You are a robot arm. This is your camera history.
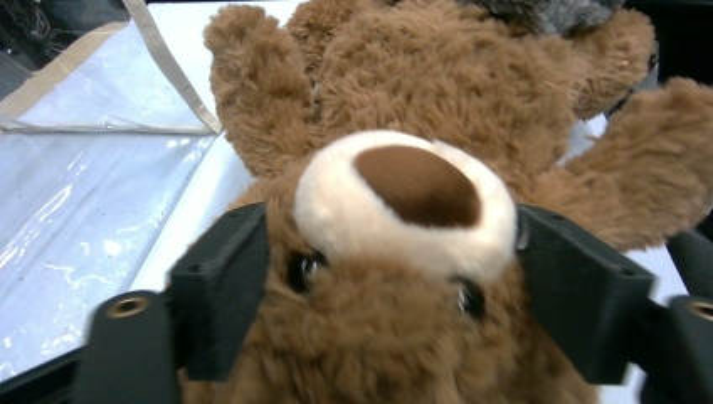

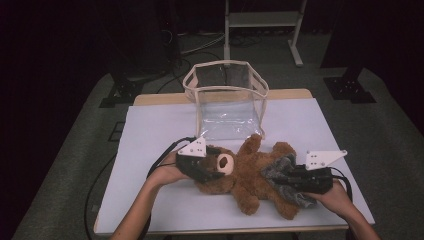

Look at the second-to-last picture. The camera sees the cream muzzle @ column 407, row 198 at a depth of 9.3 centimetres.
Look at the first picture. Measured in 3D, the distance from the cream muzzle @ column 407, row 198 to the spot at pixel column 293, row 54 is 11.8 centimetres.
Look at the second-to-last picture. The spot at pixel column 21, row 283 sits 22.1 centimetres from the camera.
